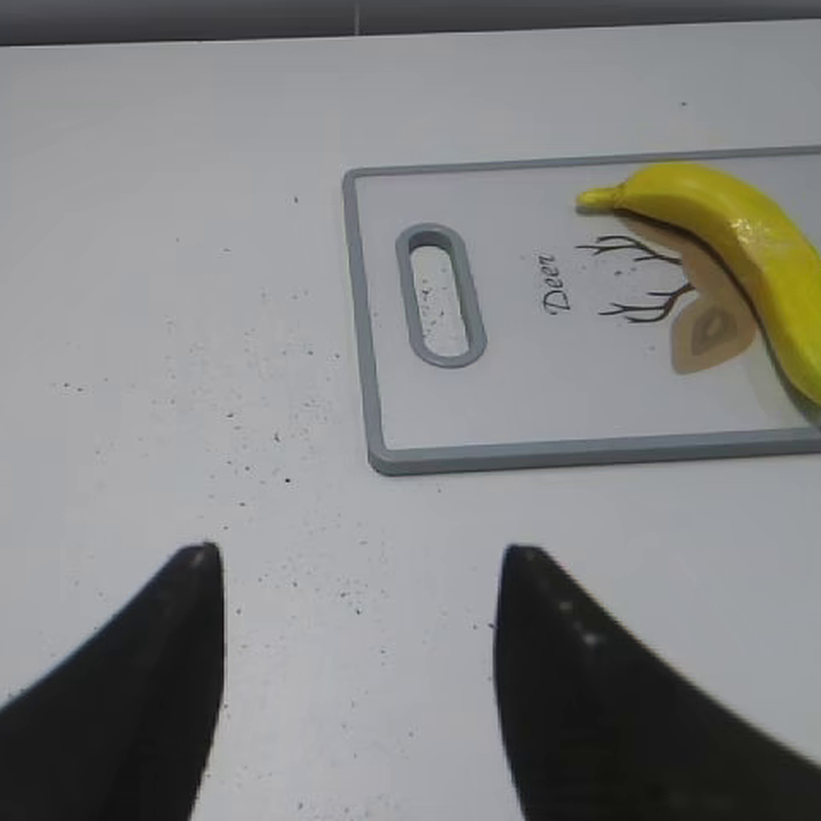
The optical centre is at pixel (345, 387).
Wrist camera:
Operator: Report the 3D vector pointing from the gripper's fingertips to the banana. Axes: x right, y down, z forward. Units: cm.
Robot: 19.6, -12.3, 32.2
